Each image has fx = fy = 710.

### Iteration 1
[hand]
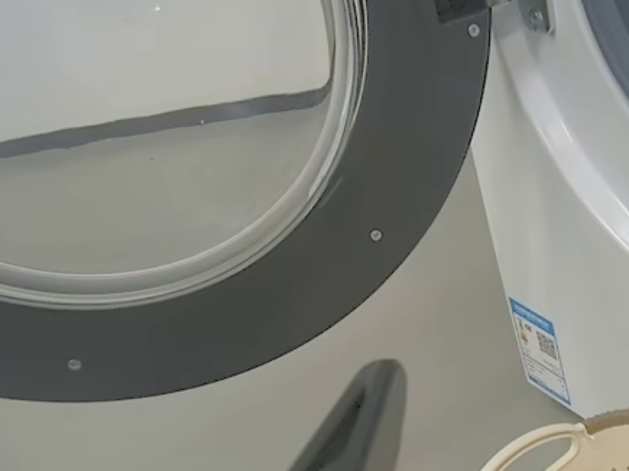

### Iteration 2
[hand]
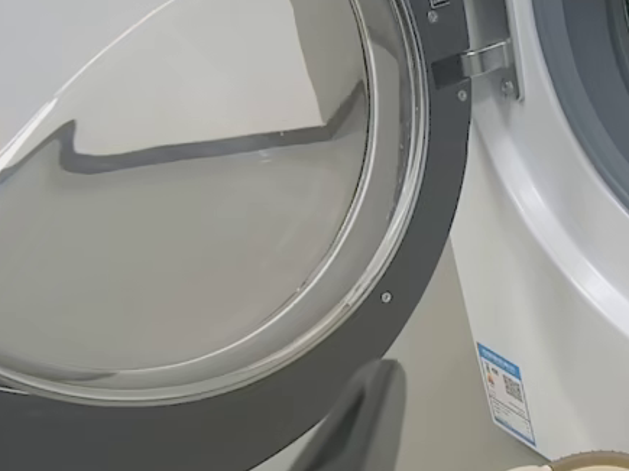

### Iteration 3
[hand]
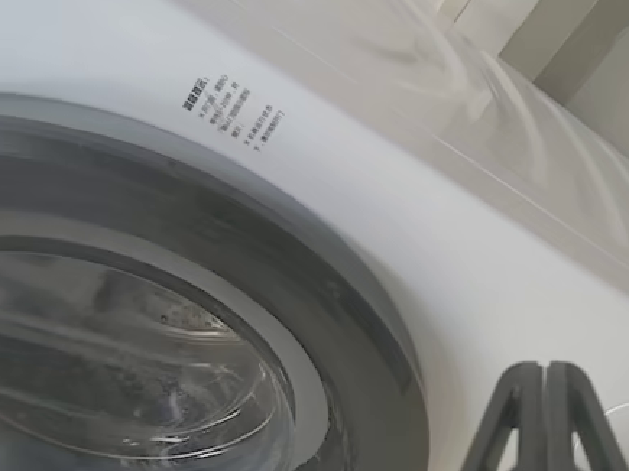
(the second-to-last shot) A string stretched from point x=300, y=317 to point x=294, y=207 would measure 2.9 in.
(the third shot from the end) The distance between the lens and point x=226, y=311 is 19.4 in.
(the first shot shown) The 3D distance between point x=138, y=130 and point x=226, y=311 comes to 5.0 in.
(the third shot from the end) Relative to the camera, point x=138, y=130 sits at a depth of 17.3 in.
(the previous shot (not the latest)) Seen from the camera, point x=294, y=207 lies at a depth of 18.8 in.
